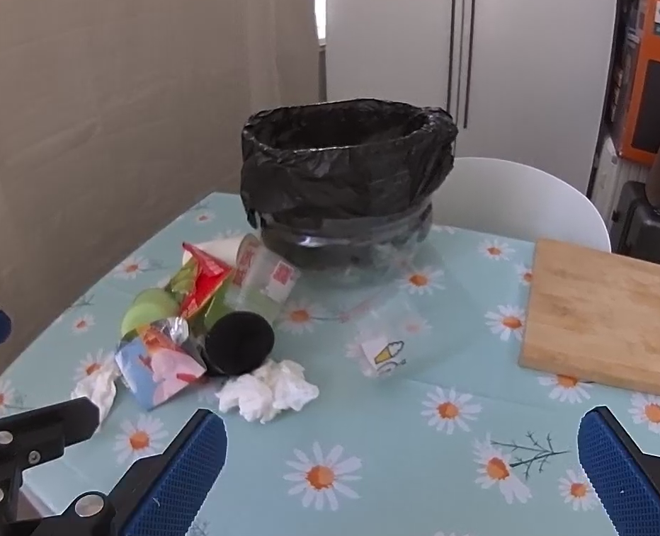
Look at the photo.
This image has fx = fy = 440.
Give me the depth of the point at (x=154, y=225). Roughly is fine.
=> approximately 97 centimeters
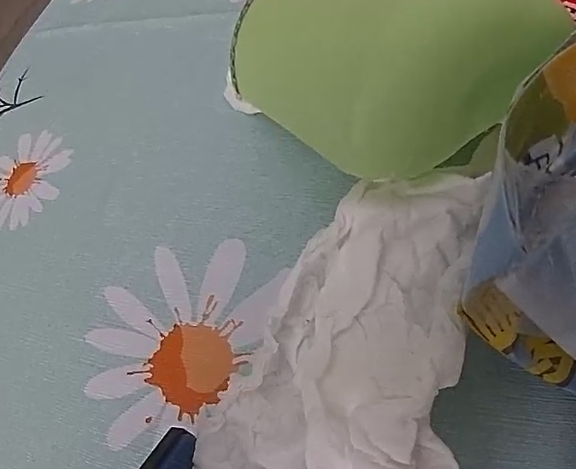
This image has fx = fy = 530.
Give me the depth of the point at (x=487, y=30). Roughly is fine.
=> approximately 9 centimeters
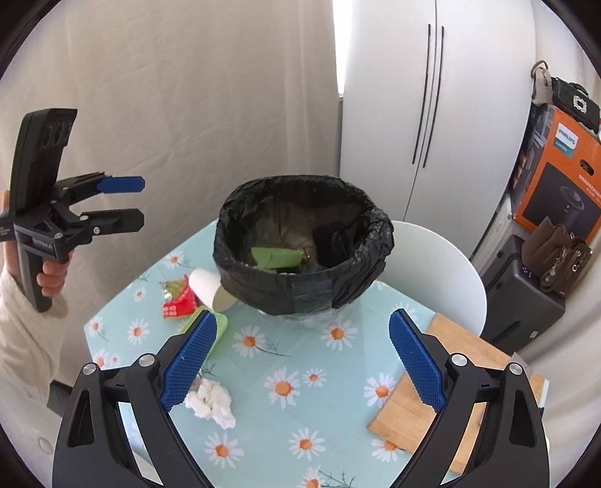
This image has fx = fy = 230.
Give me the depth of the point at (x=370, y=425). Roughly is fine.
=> approximately 26 centimeters
